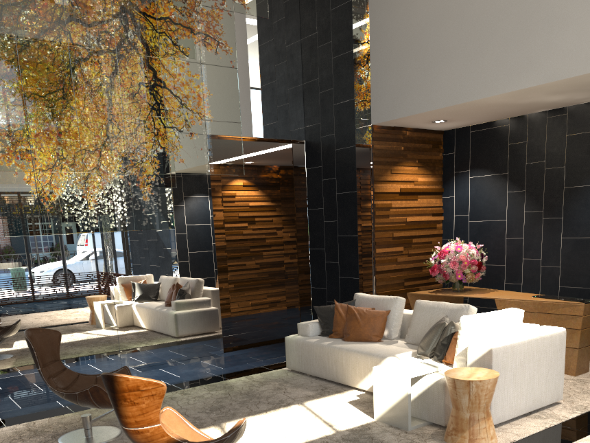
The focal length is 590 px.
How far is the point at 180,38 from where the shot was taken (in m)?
6.73

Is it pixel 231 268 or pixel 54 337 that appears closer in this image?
pixel 54 337

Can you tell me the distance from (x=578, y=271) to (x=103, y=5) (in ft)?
18.7

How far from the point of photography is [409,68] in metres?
7.16

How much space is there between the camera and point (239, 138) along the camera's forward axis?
23.2 feet

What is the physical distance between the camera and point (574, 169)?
6856mm

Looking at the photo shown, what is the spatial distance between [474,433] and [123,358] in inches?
179

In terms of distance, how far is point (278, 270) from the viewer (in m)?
11.9

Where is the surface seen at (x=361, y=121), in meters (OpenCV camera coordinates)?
(0.83, -1.20, 7.80)

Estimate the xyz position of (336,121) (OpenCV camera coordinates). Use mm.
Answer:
(546, -1254, 8207)

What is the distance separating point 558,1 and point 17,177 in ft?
18.0

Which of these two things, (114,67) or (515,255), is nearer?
(114,67)

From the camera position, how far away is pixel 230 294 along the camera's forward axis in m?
11.3

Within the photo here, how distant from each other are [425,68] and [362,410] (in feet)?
12.8

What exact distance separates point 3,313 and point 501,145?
20.1 feet

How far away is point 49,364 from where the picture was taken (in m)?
4.74

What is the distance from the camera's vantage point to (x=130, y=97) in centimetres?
637

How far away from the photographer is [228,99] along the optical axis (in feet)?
23.0

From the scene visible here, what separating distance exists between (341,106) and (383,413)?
4572 mm

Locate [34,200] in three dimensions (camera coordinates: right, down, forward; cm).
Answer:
(-279, -20, 663)

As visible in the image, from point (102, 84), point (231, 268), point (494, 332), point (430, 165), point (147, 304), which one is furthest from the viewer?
point (231, 268)

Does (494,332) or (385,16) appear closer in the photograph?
(494,332)

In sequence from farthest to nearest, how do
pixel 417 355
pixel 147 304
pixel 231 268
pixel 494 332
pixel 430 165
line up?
1. pixel 231 268
2. pixel 430 165
3. pixel 147 304
4. pixel 417 355
5. pixel 494 332
